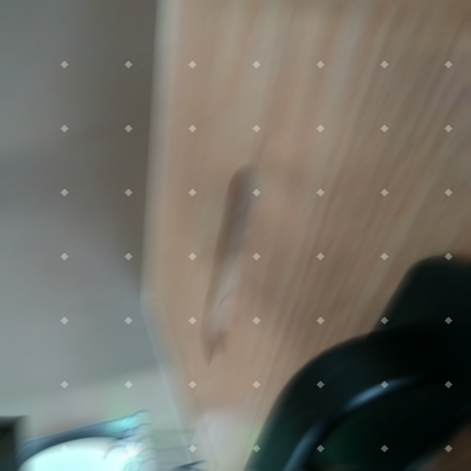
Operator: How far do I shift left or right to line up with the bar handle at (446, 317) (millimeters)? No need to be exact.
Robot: Right by 76 millimetres
